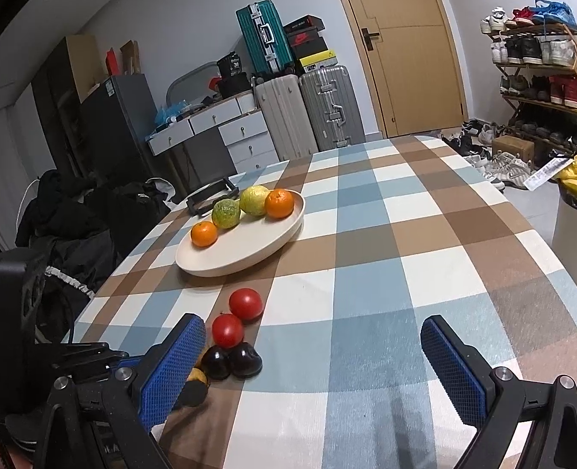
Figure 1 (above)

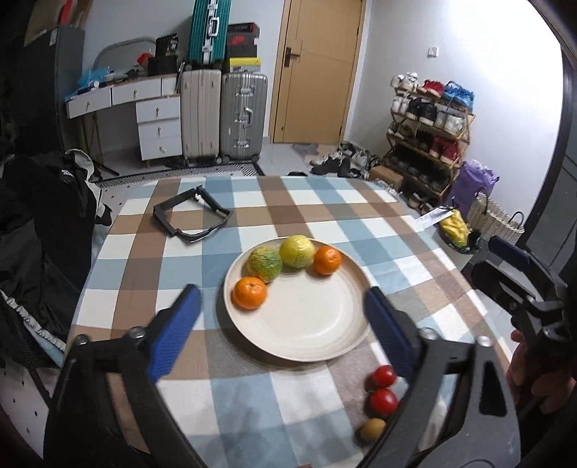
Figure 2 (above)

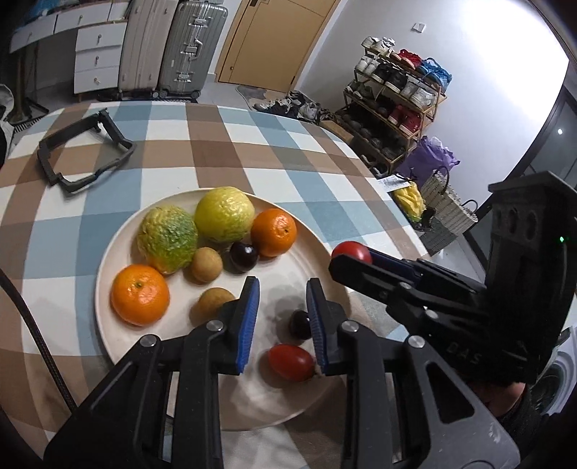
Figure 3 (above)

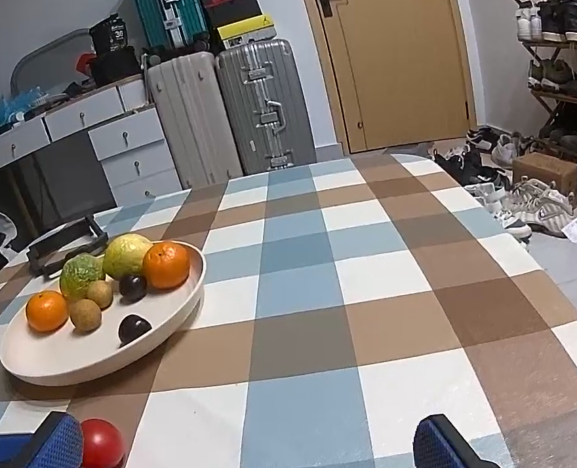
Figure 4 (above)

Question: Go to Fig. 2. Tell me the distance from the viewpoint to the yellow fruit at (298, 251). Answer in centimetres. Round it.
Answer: 35 centimetres

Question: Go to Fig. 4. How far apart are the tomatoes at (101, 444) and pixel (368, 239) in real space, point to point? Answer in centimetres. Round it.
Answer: 30 centimetres

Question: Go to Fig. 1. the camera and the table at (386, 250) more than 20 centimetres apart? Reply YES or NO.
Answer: YES

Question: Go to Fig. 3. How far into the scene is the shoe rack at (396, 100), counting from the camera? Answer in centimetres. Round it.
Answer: 146 centimetres

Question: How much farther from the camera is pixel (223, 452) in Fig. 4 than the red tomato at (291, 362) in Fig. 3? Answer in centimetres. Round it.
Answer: 6 centimetres

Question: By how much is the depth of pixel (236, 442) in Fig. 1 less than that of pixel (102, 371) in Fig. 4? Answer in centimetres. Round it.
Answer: 11 centimetres

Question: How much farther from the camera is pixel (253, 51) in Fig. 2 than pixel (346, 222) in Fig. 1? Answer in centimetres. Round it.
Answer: 122 centimetres

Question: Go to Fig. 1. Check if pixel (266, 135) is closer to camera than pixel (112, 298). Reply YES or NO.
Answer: NO

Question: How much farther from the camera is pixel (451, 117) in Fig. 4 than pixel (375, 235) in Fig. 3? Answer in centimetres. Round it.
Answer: 241 centimetres

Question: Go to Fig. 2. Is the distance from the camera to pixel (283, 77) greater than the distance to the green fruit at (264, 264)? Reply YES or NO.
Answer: YES

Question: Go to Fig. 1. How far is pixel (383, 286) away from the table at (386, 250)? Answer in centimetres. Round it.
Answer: 5 centimetres

